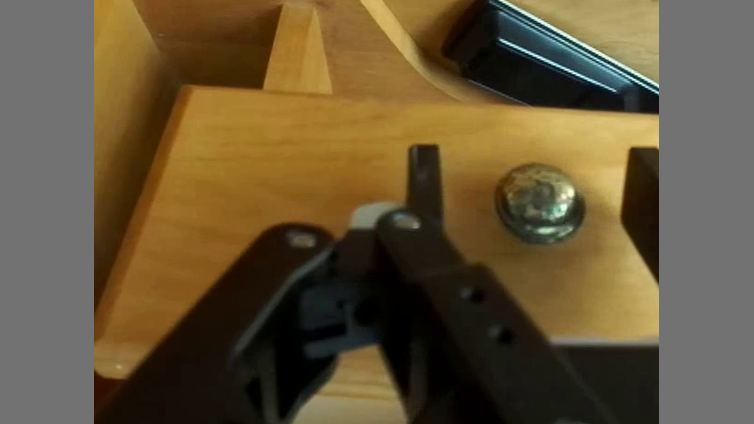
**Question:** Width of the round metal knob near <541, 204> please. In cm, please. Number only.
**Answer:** 2.1

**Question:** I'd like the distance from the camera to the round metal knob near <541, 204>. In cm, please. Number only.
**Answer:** 16.3

